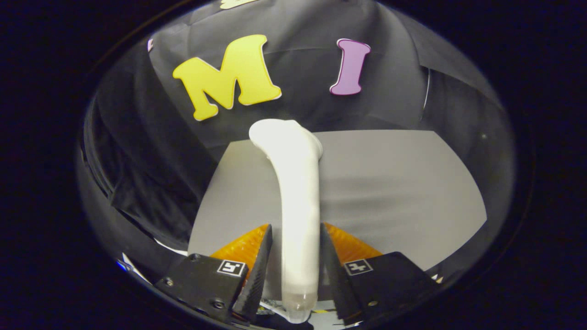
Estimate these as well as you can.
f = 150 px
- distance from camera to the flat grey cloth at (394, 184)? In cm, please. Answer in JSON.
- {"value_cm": 16.5}
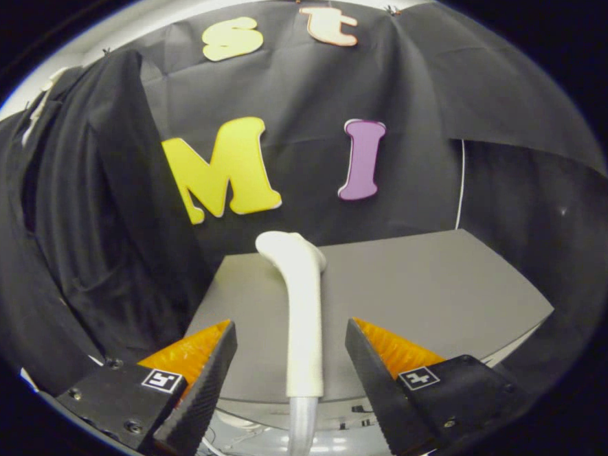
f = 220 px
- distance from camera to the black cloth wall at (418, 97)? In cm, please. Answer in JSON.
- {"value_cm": 52.0}
